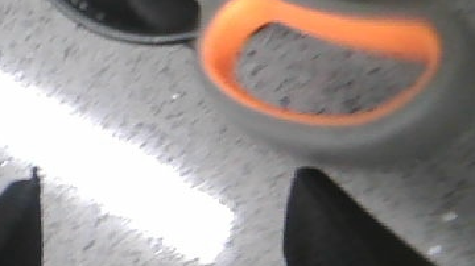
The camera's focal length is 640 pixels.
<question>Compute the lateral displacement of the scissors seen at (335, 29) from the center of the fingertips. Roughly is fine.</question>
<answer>Right: 4 cm</answer>
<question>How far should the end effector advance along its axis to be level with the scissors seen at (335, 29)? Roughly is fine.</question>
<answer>6 cm</answer>
